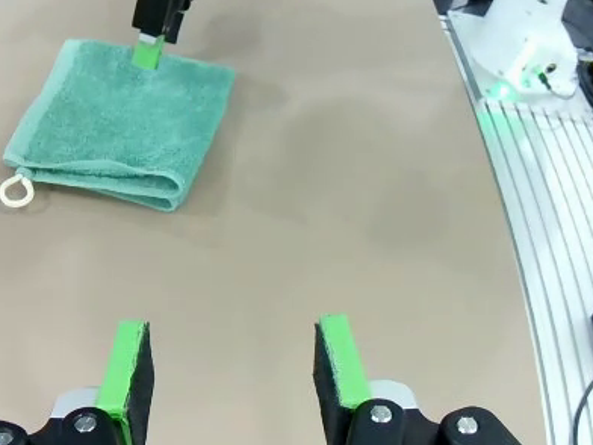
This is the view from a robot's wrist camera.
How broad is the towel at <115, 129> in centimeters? 17.5cm
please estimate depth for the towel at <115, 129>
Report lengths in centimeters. 51.2cm
